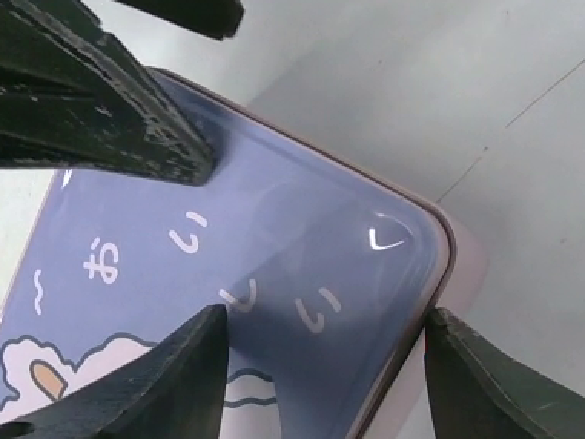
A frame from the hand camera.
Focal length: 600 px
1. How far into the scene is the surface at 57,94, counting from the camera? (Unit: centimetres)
13.3
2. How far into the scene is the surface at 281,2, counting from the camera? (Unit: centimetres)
23.3
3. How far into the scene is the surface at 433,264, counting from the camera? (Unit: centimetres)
12.9
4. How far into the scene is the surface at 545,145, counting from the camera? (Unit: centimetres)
18.2
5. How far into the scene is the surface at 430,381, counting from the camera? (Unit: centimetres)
13.5
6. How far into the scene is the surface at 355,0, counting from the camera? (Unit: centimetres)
21.9
